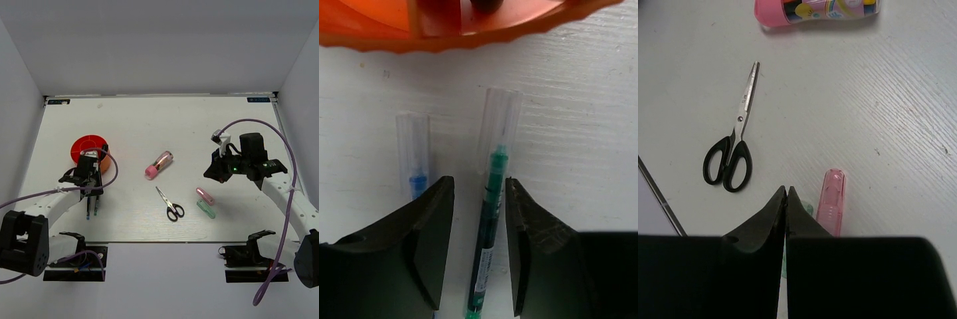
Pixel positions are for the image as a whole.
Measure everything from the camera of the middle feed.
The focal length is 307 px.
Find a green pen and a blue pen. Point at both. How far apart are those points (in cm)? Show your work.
Green pen: pixel (489, 224), depth ≈ 15.9 cm
Blue pen: pixel (413, 158), depth ≈ 15.5 cm
Difference across the image ≈ 5.2 cm
Depth difference = 15.9 - 15.5 = 0.4 cm
Total distance = √(difference across the image² + depth difference²) = √(5.2² + 0.4²) = 5.2 cm
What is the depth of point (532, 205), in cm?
10.5
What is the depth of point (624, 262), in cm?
3.2
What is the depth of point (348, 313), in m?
0.047
